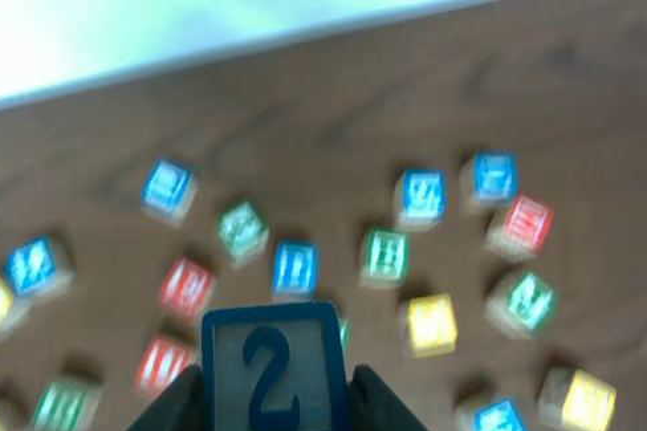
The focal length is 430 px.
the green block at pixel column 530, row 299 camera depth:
31.0 centimeters
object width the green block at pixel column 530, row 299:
3.2 centimeters
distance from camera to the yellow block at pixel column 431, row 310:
30.9 centimeters
